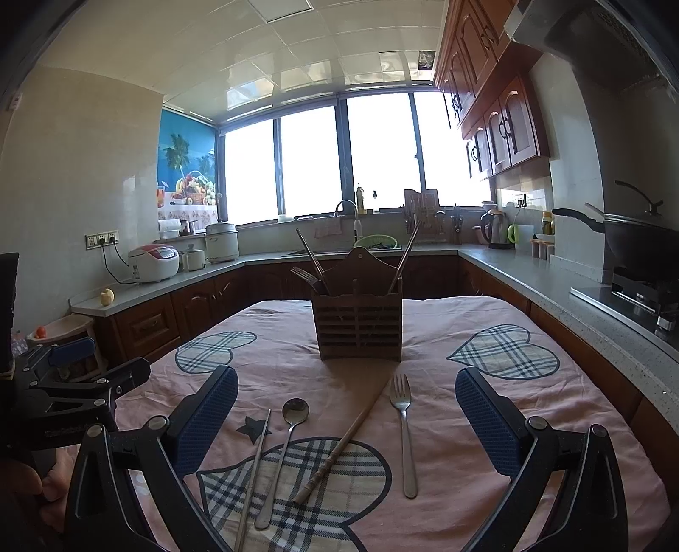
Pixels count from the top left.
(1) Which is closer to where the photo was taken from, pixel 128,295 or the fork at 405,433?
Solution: The fork at 405,433.
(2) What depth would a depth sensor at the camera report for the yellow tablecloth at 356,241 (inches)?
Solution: I don't see a yellow tablecloth.
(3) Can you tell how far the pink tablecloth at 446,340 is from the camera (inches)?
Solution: 18.1 inches.
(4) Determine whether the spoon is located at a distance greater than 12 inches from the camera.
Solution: No.
